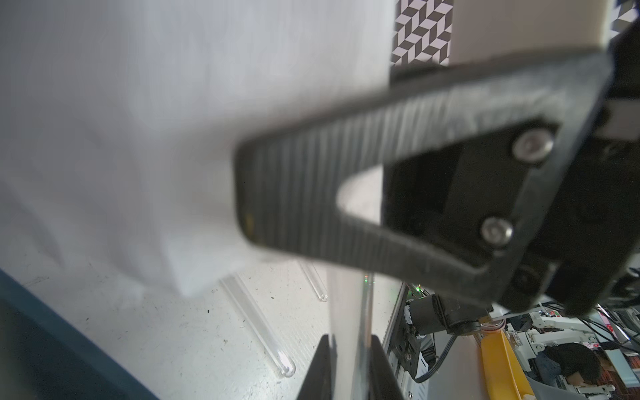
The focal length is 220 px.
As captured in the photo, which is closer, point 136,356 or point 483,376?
point 136,356

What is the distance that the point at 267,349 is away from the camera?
0.221m

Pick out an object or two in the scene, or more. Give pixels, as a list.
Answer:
- clear test tube (349,322)

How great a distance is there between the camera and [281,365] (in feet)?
0.737

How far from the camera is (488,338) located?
67.2 cm

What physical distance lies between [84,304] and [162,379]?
6.9 cm

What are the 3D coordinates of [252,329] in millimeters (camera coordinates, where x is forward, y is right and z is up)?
(219, -82, -109)

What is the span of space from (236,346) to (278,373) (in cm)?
5.1

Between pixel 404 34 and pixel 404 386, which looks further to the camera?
pixel 404 34

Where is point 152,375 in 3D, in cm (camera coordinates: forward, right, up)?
(15.4, -12.8, -10.6)

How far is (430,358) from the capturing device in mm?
446

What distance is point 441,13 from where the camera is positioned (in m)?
0.535

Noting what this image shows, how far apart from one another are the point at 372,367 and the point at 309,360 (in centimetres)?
21.3

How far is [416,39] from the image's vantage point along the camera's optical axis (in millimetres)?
571

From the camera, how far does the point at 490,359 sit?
61.4 cm

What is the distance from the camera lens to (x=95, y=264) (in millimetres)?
156

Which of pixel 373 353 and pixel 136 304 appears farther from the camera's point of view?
pixel 136 304

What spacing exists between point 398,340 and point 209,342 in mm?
308
